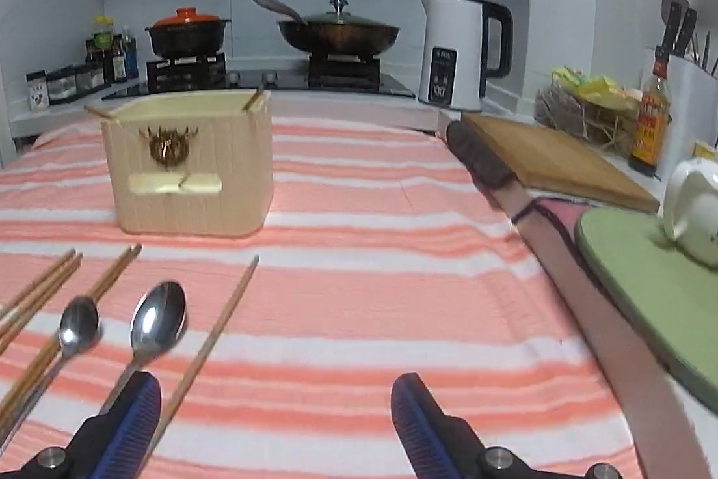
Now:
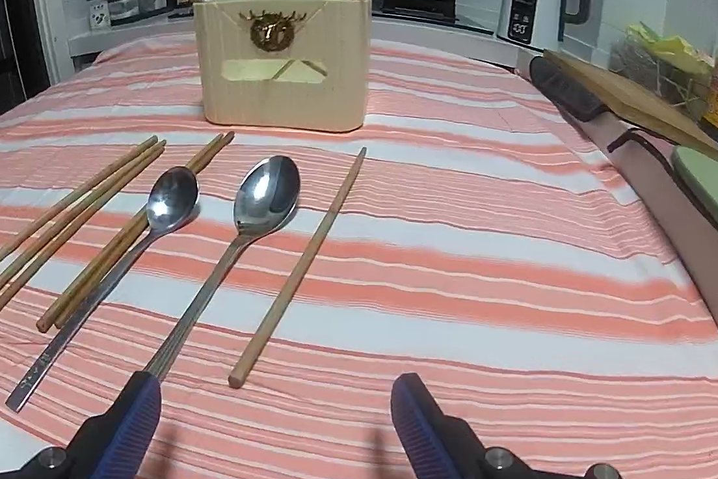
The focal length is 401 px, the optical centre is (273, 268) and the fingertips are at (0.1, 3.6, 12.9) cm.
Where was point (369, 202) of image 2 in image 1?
[251, 318]
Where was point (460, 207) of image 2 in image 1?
[340, 313]
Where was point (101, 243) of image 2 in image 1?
[24, 362]
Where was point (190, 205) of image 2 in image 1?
[92, 332]
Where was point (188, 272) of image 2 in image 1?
[91, 395]
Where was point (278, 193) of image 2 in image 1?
[163, 323]
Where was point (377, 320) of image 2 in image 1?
[242, 438]
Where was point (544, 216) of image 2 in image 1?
[428, 310]
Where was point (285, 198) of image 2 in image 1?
[170, 327]
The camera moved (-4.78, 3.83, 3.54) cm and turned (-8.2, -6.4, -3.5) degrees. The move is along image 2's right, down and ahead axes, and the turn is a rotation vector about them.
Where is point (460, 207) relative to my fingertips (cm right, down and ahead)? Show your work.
In image 1: (340, 313)
Lens distortion: too large to triangulate
Estimated depth ≈ 25.4 cm
Right of the camera ≈ 13.0 cm
Down from the camera ≈ -4.2 cm
From the fingertips = (right, down, depth) − fingertips = (13.0, -4.2, 25.4) − (0.1, 3.6, 12.9) = (12.9, -7.8, 12.5) cm
Is that point where the fingertips would close? no
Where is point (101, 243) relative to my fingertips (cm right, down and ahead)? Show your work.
In image 1: (24, 362)
Lens distortion: too large to triangulate
Estimated depth ≈ 24.1 cm
Right of the camera ≈ -11.1 cm
Down from the camera ≈ -1.6 cm
From the fingertips = (right, down, depth) − fingertips = (-11.1, -1.6, 24.1) − (0.1, 3.6, 12.9) = (-11.2, -5.2, 11.2) cm
Is that point where the fingertips would close? no
